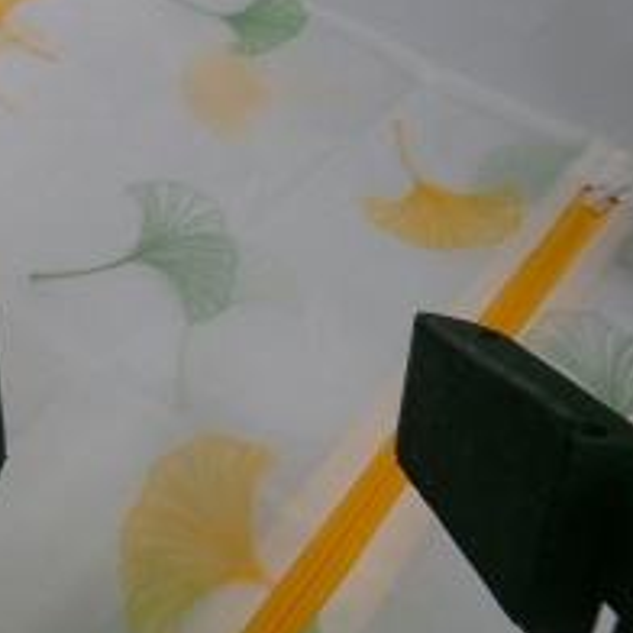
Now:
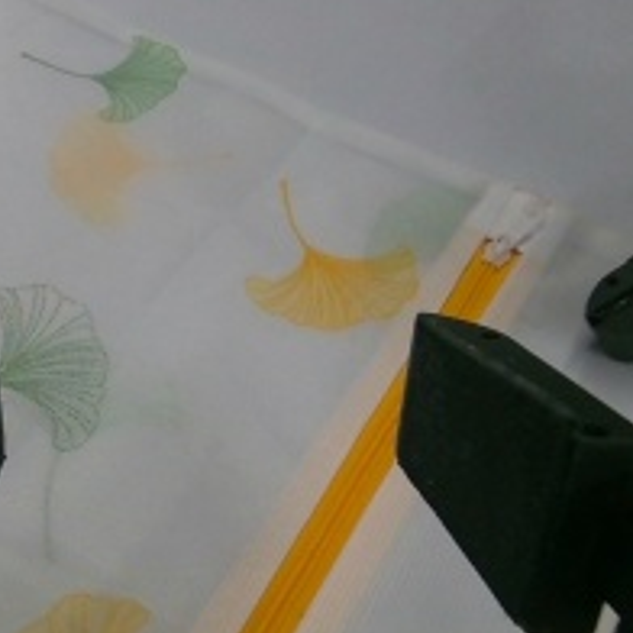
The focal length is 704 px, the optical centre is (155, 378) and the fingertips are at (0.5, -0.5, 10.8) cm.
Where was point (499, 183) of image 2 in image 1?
[600, 141]
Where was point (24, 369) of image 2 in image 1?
[161, 250]
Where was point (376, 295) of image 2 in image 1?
[481, 225]
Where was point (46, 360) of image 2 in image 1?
[181, 244]
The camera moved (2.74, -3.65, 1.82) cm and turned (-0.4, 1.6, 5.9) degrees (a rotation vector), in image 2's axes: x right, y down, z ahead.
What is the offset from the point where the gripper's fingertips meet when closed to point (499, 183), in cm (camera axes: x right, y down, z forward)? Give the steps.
In image 1: (600, 141)
Lens distortion: small
Corrected for the turn = (600, 141) rotated by (0.4, -1.6, -5.9) degrees = (548, 97)
Parallax in y = 97 - 183 = -86 px
Pixels from centre = 97 - 378 = -281 px
Depth = (focal length × move down - pixels from centre × move ahead) / parallax = (704 × (-3.65) - (-281) × 1.82) / (-86) = (-2569.6 - (-511.42)) / (-86) = -2058.18 / (-86) = 23.9 cm
Right of the camera = (x - centre x) × depth / focal length = (499 - 155) × 23.9 / 704 = 11.7 cm
Down from the camera = (y - centre y) × depth / focal length = (183 - 378) × 23.9 / 704 = -6.6 cm
Offset = (right, down, depth) - fingertips = (11.7, -6.6, 23.9) - (0.5, -0.5, 10.8) = (11.2, -6.1, 13.1) cm
Would closing now pinch that exact spot? no
